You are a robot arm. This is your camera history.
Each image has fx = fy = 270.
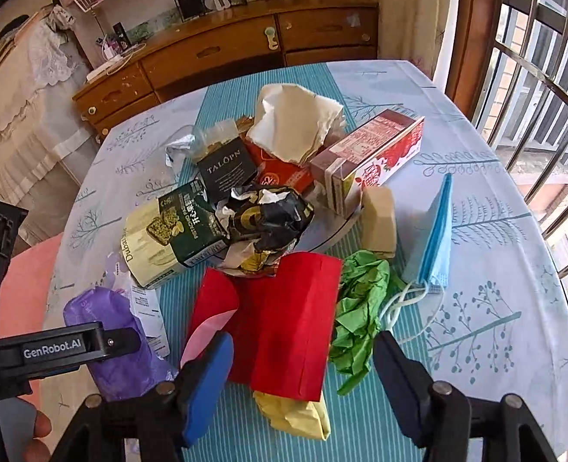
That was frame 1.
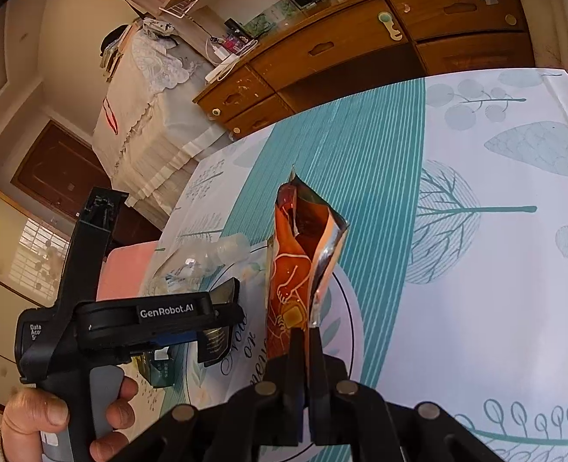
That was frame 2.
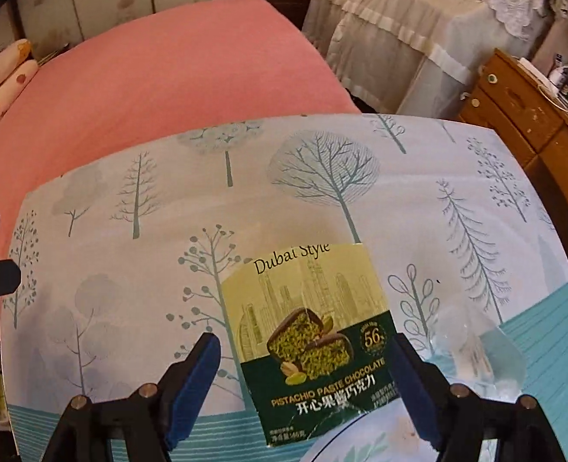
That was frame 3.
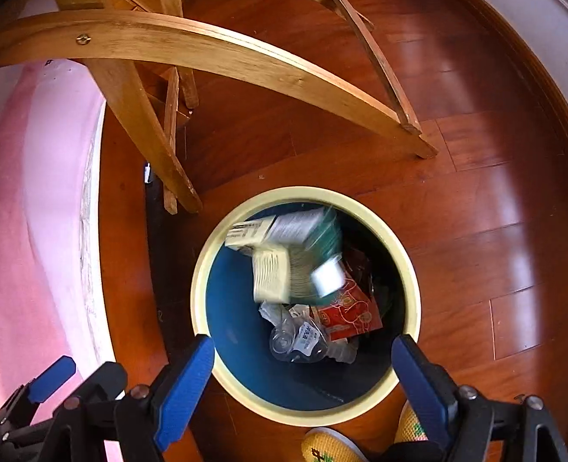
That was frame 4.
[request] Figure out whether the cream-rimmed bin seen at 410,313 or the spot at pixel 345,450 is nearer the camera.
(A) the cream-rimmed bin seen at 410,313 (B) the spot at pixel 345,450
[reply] A
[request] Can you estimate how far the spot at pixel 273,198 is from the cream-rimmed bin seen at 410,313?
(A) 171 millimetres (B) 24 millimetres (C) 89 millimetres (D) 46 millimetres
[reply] A
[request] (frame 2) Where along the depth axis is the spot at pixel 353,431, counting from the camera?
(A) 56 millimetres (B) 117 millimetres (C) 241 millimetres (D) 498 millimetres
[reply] A
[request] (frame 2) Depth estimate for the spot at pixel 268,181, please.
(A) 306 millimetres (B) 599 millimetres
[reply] A
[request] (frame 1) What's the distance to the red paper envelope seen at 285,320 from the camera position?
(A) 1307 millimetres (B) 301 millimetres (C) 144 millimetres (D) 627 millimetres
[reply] C
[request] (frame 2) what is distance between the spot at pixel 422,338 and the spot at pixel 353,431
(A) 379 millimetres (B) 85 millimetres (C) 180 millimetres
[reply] B
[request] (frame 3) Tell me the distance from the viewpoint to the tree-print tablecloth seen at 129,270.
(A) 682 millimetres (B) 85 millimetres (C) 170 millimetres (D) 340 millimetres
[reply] C
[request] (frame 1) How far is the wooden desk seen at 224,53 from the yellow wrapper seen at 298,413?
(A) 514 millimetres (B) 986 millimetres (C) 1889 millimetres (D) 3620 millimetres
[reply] B
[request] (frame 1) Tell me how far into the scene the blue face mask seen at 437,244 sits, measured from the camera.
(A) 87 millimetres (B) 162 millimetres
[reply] B
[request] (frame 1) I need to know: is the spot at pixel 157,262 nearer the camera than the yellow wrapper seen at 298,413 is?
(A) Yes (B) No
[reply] B
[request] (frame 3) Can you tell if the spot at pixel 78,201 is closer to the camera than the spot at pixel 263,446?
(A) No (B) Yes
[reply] A
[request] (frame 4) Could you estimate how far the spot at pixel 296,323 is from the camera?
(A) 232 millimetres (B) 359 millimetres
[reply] B
